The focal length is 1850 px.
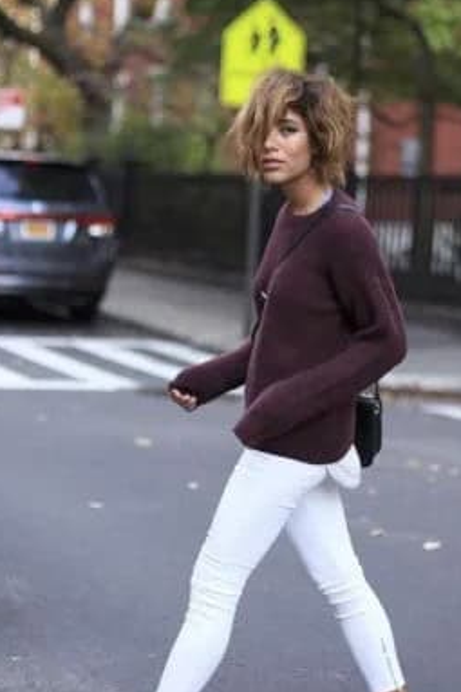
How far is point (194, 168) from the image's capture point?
32197mm

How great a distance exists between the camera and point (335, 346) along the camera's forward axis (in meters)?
4.56

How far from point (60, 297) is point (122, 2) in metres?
31.5

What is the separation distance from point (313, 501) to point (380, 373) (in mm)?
419

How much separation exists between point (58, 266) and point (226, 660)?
13.2m

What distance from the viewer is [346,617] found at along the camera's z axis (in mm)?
4792

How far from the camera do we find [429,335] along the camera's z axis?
1914 cm

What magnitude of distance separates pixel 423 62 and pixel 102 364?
9070 mm

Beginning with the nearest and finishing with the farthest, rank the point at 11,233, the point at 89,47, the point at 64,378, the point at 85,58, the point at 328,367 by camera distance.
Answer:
the point at 328,367 → the point at 64,378 → the point at 11,233 → the point at 85,58 → the point at 89,47

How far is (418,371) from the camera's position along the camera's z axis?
15.8m

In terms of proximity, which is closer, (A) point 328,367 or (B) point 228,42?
(A) point 328,367

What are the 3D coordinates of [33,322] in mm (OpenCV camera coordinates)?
(-2091, -250, 19666)

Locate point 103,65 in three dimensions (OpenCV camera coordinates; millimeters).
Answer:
(-2294, -5077, 33427)

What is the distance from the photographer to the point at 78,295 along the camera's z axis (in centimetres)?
1932

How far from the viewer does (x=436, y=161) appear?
122ft

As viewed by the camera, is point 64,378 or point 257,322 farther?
point 64,378

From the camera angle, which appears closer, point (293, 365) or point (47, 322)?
point (293, 365)

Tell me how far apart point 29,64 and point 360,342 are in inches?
1429

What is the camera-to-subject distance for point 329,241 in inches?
177

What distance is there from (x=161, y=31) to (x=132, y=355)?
10.8 metres

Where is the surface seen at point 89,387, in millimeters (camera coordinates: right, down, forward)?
(-1084, 319, 14246)

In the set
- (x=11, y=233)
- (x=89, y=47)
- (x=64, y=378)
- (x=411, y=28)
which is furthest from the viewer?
(x=89, y=47)

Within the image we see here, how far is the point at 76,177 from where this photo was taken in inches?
763
